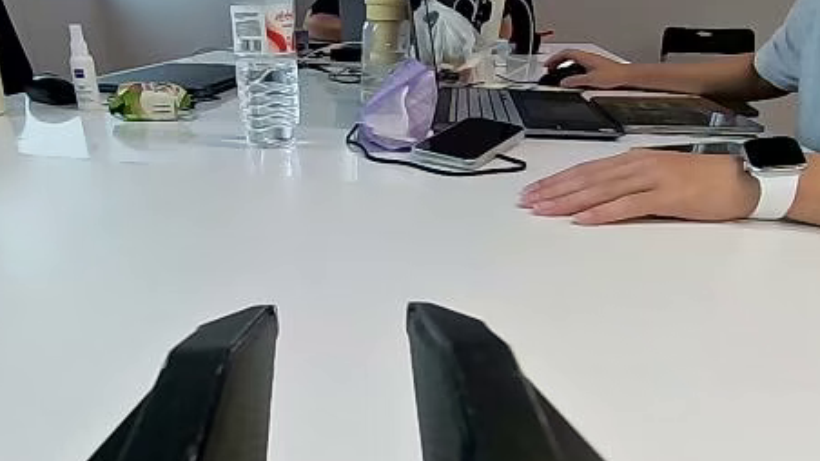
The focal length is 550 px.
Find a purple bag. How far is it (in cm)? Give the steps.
Position in the image: (398, 115)
Opposite edges: (373, 146), (433, 75)
Apparent size = √((433 − 373)² + (146 − 75)²) = 93 px
Actual size ≈ 10.2 cm
Distance = focal length × actual size ÷ apparent size = 550 × 10.2 ÷ 93 = 60.3 cm
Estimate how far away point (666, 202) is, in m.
0.431
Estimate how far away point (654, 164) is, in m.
0.441
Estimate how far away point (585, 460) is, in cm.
6.3
